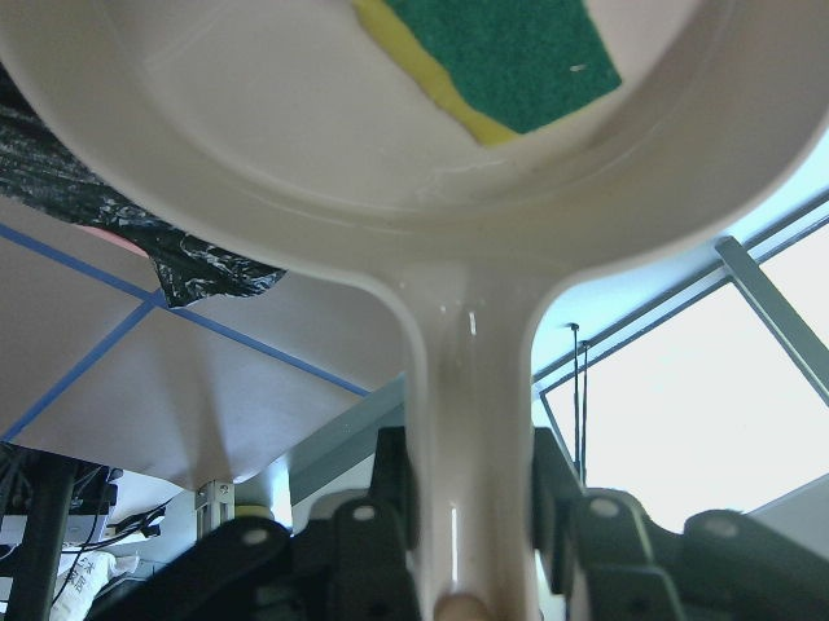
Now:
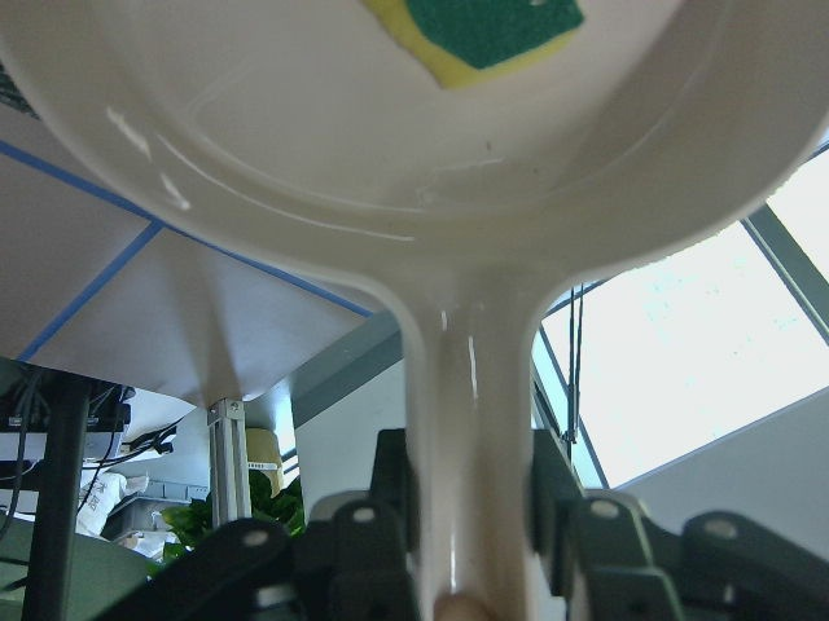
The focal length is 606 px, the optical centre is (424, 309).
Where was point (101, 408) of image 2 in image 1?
[86, 489]
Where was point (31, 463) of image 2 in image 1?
[10, 548]
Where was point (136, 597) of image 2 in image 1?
on the gripper
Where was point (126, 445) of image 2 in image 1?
[112, 527]
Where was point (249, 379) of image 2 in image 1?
[240, 460]
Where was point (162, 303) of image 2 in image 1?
[152, 383]
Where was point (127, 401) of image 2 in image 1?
[114, 482]
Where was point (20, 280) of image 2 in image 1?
[6, 360]
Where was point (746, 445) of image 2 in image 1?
hidden
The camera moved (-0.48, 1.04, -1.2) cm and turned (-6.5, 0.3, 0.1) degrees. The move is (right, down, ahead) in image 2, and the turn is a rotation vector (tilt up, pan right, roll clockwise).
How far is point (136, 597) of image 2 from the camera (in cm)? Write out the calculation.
In image 1: it moves with the camera, so can't triangulate
Depth by eye: about 8.6 cm
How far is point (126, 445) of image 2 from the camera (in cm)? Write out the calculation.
In image 1: (112, 527)
Lens distortion: small
Without the rotation = (112, 527) rotated by (6.5, -0.3, -0.1) degrees = (119, 453)
Parallax in y = 453 - 445 = 8 px, too small to triangulate
Depth by eye: about 88.2 cm
